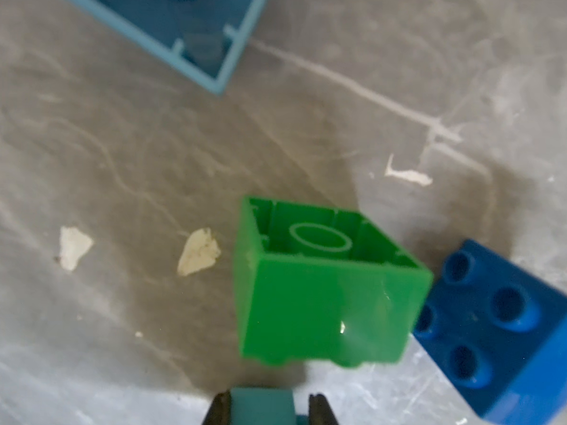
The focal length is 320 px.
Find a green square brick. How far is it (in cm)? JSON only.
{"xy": [332, 289], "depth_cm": 5.4}
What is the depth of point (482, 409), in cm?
7.2
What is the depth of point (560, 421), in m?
0.131
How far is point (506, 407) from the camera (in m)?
0.071
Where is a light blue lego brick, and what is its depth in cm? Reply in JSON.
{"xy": [519, 344], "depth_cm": 7.0}
